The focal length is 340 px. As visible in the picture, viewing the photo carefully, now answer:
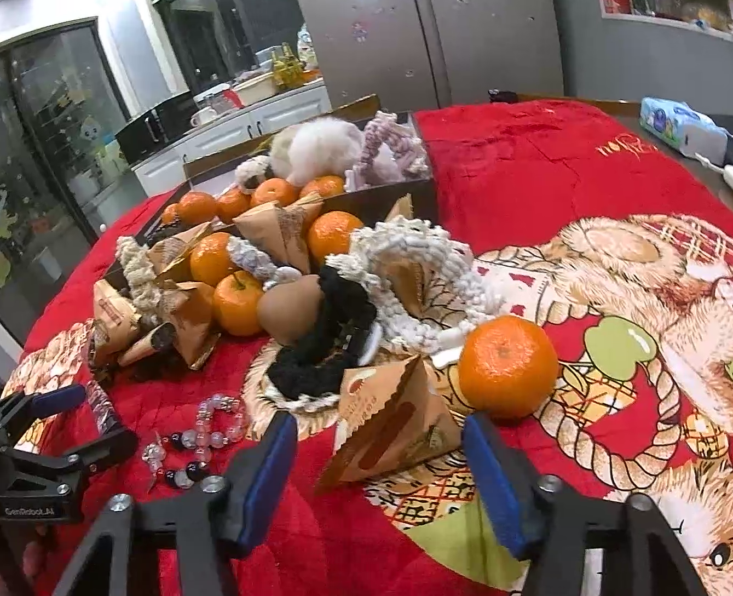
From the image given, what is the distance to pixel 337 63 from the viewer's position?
99.7 centimetres

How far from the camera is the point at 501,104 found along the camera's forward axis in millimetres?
443

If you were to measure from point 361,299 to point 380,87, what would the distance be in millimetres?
1194

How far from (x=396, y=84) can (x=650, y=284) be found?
3.878ft

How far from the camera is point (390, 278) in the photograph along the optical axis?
14.9 cm

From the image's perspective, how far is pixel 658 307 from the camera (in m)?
0.128

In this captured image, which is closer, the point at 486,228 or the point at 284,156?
the point at 486,228

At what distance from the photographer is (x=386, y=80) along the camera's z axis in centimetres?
103.4

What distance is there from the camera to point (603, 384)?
0.365 ft

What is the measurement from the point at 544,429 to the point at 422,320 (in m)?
0.073

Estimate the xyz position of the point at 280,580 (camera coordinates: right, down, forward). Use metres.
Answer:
(-0.033, 0.102, 0.088)

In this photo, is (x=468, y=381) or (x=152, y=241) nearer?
(x=468, y=381)

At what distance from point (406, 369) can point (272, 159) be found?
0.261 m

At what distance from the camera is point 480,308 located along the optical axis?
0.458 ft

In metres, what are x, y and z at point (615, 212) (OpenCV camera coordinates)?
(0.179, -0.067, 0.191)

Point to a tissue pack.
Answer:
[679, 123]

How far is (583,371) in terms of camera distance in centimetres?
11.9

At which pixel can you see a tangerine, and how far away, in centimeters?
[507,367], 10.7 centimeters

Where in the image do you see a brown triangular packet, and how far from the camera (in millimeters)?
(394, 424), 102 millimeters
